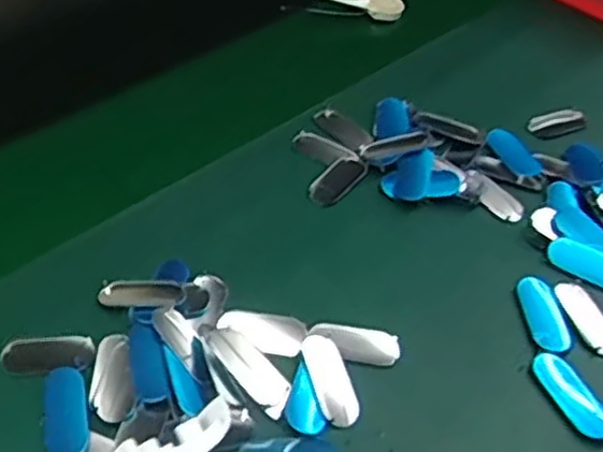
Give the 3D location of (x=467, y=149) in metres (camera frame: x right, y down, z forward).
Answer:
(0.133, -0.066, 0.646)

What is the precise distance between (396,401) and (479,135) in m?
0.26

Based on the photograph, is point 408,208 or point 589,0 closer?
point 408,208

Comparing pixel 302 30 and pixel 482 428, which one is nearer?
pixel 482 428

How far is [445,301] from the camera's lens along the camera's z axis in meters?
0.55

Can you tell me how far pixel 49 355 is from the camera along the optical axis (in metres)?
0.46

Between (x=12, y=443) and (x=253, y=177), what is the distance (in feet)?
0.87

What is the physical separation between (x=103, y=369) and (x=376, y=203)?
0.24m

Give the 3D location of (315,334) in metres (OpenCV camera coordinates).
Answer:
(0.006, 0.068, 0.494)

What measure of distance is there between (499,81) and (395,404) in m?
0.38

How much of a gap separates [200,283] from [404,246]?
0.514ft

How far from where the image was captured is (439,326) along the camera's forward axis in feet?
1.74

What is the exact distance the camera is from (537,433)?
0.48 m

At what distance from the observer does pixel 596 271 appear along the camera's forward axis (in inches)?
22.52

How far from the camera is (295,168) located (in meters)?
0.60

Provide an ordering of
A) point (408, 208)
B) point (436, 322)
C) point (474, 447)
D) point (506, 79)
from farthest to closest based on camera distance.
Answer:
point (506, 79) → point (408, 208) → point (436, 322) → point (474, 447)

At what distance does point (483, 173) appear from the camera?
24.90 inches

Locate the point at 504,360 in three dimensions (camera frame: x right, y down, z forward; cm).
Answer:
(12.5, 8.3, 51.6)

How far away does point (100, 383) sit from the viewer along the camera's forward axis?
1.475 ft

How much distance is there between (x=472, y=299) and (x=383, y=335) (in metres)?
0.08

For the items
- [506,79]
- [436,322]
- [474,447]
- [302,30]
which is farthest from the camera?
[302,30]

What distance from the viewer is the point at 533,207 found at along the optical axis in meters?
0.61

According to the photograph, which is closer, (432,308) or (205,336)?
(205,336)
